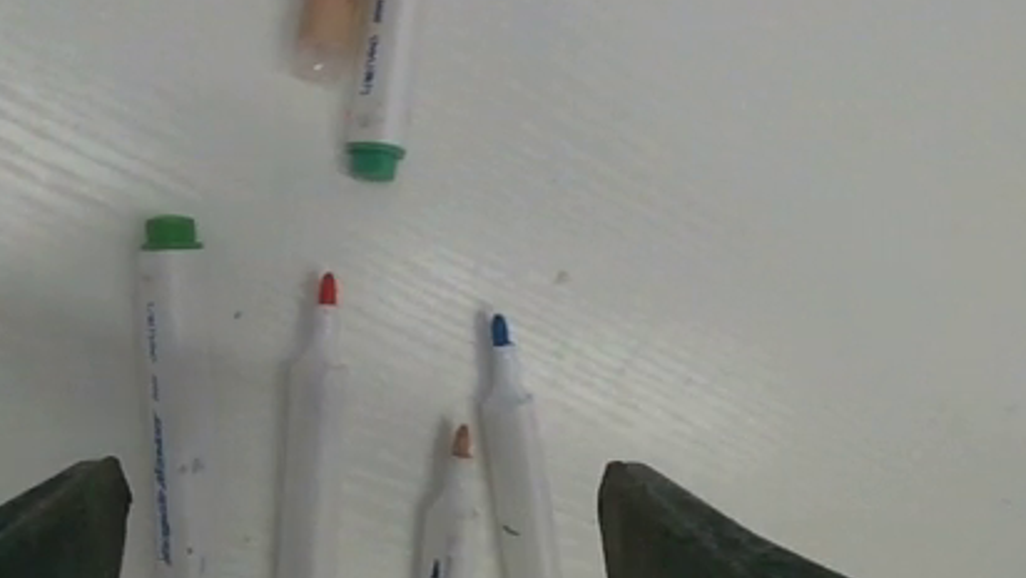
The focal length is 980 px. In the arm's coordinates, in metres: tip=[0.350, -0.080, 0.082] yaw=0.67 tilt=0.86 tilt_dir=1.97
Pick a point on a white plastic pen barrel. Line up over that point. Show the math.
White plastic pen barrel: at (519, 469)
Going straight down, the gripper lands at: (278, 424)
Offset right in the picture ≈ 0.056 m
Offset up in the picture ≈ -0.013 m
Picture right, in the arm's axes = (cos(yaw), sin(yaw)) = (cos(0.67), sin(0.67)) = (0.784, 0.621)
Picture up, in the arm's axes = (-sin(yaw), cos(yaw)) = (-0.621, 0.784)
Move = offset right × picture right + offset up × picture up = 0.056 × (0.784, 0.621) + (-0.013) × (-0.621, 0.784) = (0.052, 0.025) m
Target = tip + move = (0.350, -0.080) + (0.052, 0.025) = (0.402, -0.055) m
Distance to move = √(0.052² + 0.025²) = 0.058 m
Lined up to begin with (within 0.02 m)? 0.058 ≥ 0.02, so no
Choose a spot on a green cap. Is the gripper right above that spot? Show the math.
Green cap: at (170, 232)
Going straight down, the gripper lands at: (278, 424)
Offset right in the picture ≈ -0.023 m
Offset up in the picture ≈ 0.041 m
Picture right, in the arm's axes = (cos(yaw), sin(yaw)) = (cos(0.67), sin(0.67)) = (0.784, 0.621)
Picture up, in the arm's axes = (-sin(yaw), cos(yaw)) = (-0.621, 0.784)
Move = offset right × picture right + offset up × picture up = -0.023 × (0.784, 0.621) + 0.041 × (-0.621, 0.784) = (-0.043, 0.018) m
Target = tip + move = (0.350, -0.080) + (-0.043, 0.018) = (0.307, -0.062) m
Distance to move = √((-0.043)² + 0.018²) = 0.047 m
Lined up (within 0.02 m)? 0.047 ≥ 0.02, so no
